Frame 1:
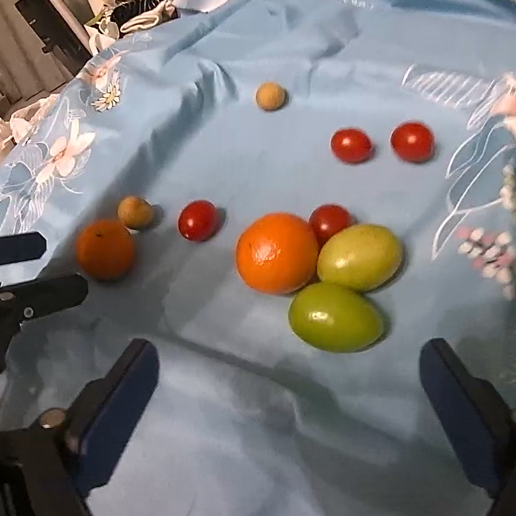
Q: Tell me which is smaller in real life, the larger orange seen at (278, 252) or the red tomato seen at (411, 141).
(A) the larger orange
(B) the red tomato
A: B
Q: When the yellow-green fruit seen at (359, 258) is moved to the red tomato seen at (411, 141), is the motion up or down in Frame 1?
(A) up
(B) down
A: A
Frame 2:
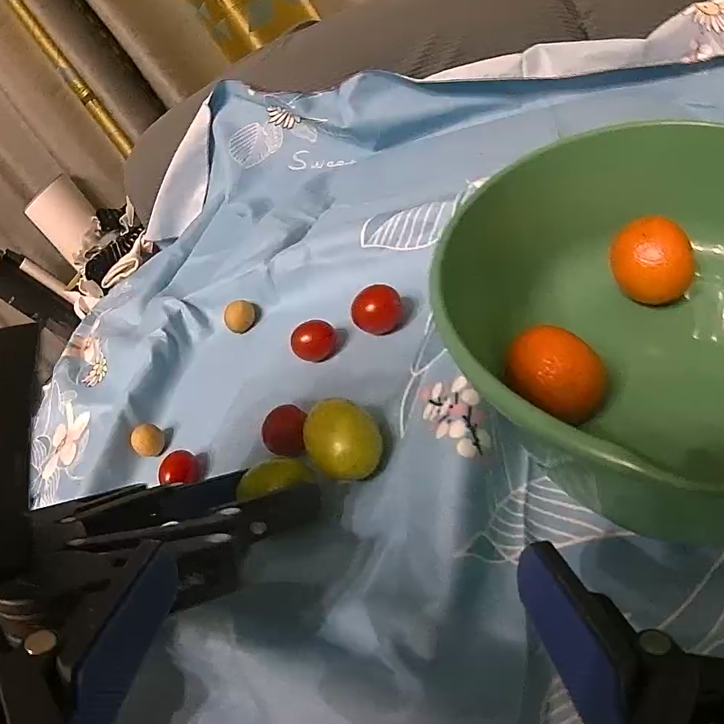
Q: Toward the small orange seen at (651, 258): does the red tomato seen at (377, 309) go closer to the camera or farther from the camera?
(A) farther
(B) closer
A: B
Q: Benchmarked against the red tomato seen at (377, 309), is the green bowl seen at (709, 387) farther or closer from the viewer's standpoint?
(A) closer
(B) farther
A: A
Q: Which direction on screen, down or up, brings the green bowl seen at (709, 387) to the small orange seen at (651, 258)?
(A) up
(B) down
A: A
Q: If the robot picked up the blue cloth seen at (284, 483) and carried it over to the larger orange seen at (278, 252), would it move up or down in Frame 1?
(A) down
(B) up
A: B
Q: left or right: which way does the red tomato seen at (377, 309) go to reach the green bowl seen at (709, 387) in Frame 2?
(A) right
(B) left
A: A
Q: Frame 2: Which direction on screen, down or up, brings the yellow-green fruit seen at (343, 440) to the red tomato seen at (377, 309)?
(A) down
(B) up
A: B
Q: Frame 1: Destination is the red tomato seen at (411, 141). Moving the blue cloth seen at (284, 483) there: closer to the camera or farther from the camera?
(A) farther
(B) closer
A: A
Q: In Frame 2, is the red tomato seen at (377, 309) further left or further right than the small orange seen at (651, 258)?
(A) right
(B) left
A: B
